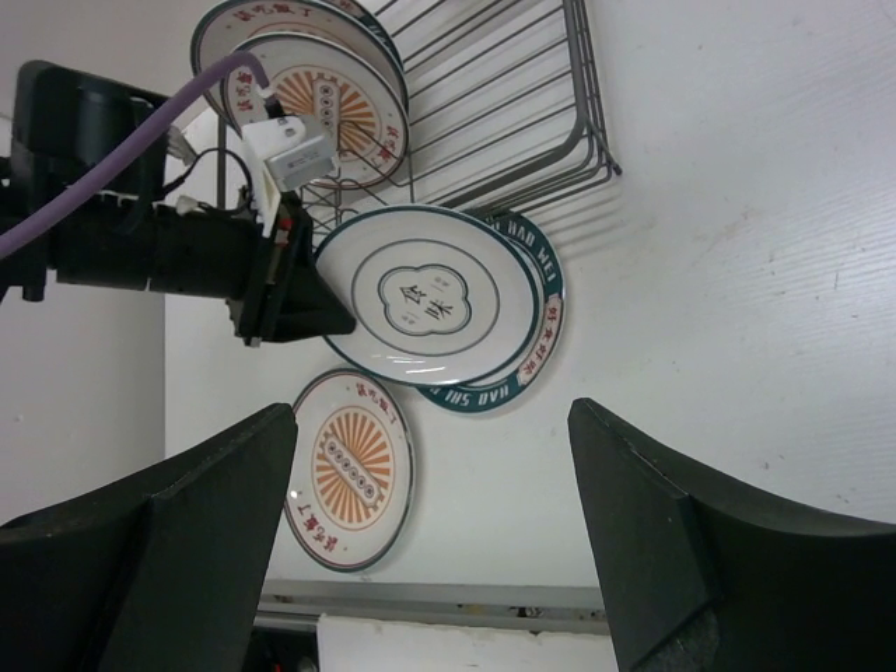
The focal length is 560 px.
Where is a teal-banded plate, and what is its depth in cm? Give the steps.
Pixel: (440, 293)
Endpoints: (347, 306), (533, 280)
Span in pixels = √((533 − 347)² + (306 − 280)²) = 188 px
Actual span ≈ 14.4 cm
Distance = focal length × actual span ÷ span in pixels = 560 × 14.4 ÷ 188 = 42.9 cm
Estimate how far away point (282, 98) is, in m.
0.511
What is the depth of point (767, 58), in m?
0.372
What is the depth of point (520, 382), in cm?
45.4
